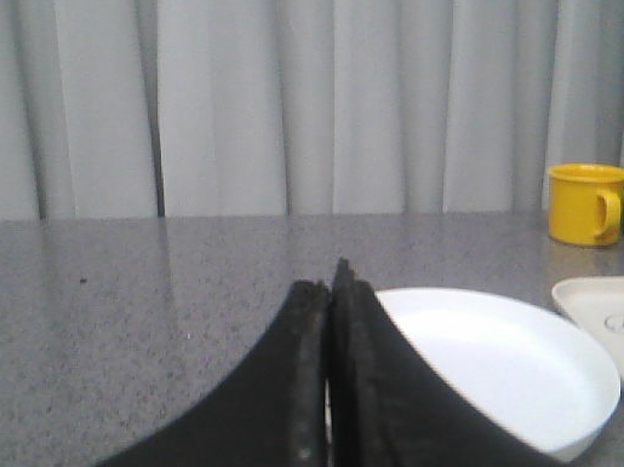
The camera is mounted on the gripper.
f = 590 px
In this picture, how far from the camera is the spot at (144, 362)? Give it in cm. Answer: The depth is 39.7 centimeters.
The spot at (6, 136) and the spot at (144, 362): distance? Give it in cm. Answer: Estimated: 44.6 centimeters.
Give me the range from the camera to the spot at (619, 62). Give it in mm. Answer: The spot at (619, 62) sits about 670 millimeters away.
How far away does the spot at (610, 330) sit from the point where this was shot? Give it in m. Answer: The spot at (610, 330) sits about 0.406 meters away.
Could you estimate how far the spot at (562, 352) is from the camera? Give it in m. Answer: The spot at (562, 352) sits about 0.365 meters away.
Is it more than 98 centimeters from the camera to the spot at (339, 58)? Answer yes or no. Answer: No
